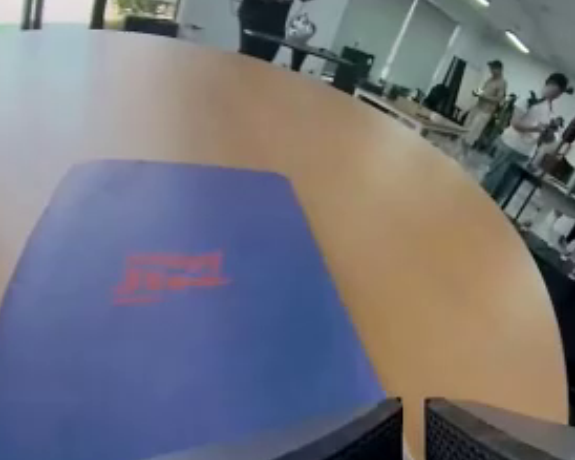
**Any idea how far the spot at pixel (311, 68) is from the spot at pixel (343, 15) in m? Digits only.**
0.91

**what depth is the spot at pixel (458, 22) at
Use m. Digits only.**
4.88

**depth from camera for the spot at pixel (311, 70)
Use m. Digits only.**
4.58

**From this vantage point, how far off is the spot at pixel (311, 68) in m? Digits only.**
4.57

**Let me know whether the spot at pixel (431, 17) is farther from the camera than 3 m. Yes or no?**
Yes.

**Depth difference? the spot at pixel (454, 51) vs. the spot at pixel (343, 15). Use m. Digits only.**
1.00

